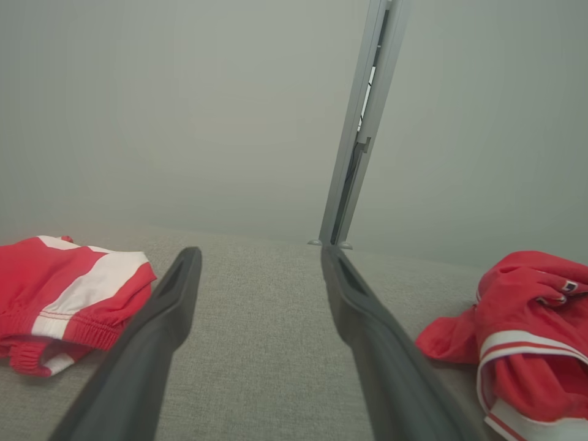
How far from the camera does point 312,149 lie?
26.49 inches

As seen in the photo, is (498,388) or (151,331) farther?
(498,388)

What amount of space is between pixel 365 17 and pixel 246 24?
0.22m

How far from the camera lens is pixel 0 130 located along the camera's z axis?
0.64 metres

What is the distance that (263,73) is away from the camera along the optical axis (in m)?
0.61

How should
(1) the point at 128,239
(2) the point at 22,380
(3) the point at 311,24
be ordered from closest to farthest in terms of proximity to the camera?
(2) the point at 22,380
(1) the point at 128,239
(3) the point at 311,24

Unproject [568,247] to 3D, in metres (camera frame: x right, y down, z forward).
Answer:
(0.676, 0.068, 0.772)

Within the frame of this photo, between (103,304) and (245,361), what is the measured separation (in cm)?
11.8

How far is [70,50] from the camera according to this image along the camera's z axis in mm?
579

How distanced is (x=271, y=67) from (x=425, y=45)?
0.30 meters

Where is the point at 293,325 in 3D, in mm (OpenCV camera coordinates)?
(0, 99, 279)

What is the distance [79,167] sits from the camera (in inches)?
26.60

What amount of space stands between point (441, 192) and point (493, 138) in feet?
0.48

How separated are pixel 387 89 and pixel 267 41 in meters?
0.26

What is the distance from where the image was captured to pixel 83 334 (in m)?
0.19

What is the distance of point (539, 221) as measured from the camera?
0.75m

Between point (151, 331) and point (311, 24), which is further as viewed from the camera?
point (311, 24)

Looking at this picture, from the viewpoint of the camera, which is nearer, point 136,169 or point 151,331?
point 151,331

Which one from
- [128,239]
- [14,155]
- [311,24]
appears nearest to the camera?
[128,239]

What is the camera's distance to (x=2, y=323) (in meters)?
0.18

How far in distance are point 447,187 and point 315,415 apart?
64.8cm

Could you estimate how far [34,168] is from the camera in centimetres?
67.2

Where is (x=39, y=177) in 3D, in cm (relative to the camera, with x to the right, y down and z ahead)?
(-63.1, -10.8, 68.2)
